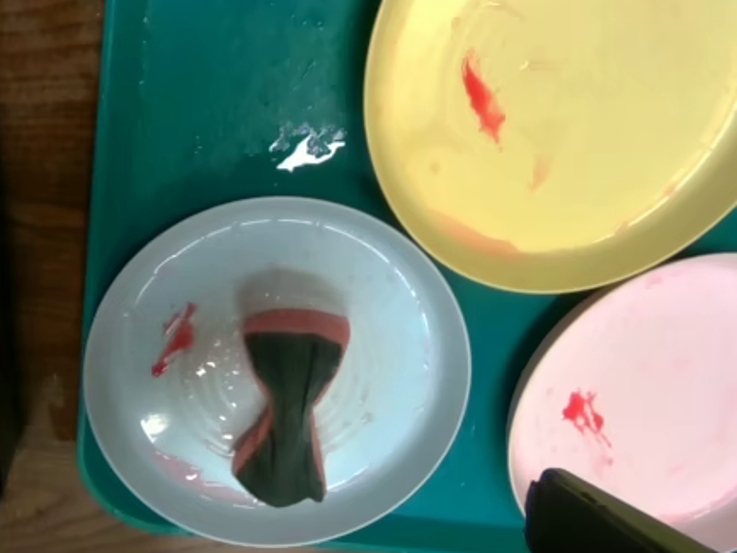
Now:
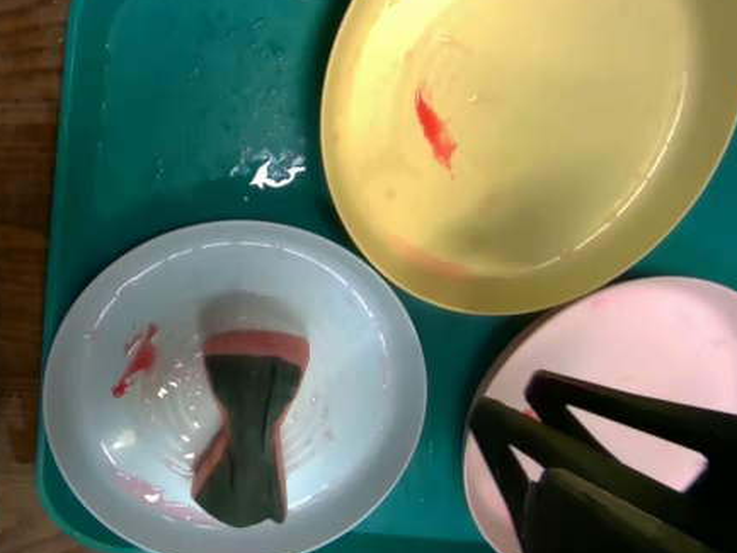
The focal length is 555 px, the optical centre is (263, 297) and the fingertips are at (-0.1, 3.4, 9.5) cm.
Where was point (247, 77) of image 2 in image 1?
[287, 49]
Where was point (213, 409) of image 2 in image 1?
[253, 388]
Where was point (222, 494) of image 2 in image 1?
[263, 473]
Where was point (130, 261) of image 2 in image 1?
[168, 239]
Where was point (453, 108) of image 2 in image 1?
[503, 76]
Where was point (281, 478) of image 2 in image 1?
[318, 460]
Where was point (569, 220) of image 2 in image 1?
[625, 194]
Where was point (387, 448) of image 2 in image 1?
[428, 430]
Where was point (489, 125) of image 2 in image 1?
[541, 94]
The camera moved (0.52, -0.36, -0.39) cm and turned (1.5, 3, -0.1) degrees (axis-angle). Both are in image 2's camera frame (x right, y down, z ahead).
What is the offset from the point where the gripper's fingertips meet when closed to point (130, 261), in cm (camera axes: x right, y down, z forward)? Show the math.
Match in image 1: (168, 239)
Lens distortion: small
Corrected for the turn = (168, 239) rotated by (-1.5, -3, 0.1) degrees = (138, 253)
Parallax in x = 138 - 130 = 8 px, too small to triangulate
Depth by eye ≈ 25.5 cm
Right of the camera = (x - centre x) * depth / focal length = (130 - 263) * 25.5 / 555 = -6.1 cm
Down from the camera = (y - centre y) * depth / focal length = (261 - 297) * 25.5 / 555 = -1.7 cm
From the fingertips = (right, down, depth) - fingertips = (-6.1, -1.7, 25.5) - (-0.1, 3.4, 9.5) = (-6.0, -5.1, 16.0) cm
Between the fingers? no
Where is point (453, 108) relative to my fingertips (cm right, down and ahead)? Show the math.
Match in image 1: (503, 76)
Lens distortion: small, but there's too little parallax to triangulate reliably
Depth by eye ≈ 25.2 cm
Right of the camera = (x - centre x) * depth / focal length = (453 - 263) * 25.2 / 555 = 8.6 cm
Down from the camera = (y - centre y) * depth / focal length = (108 - 297) * 25.2 / 555 = -8.6 cm
From the fingertips = (right, down, depth) - fingertips = (8.6, -8.6, 25.2) - (-0.1, 3.4, 9.5) = (8.7, -12.0, 15.7) cm
Between the fingers? no
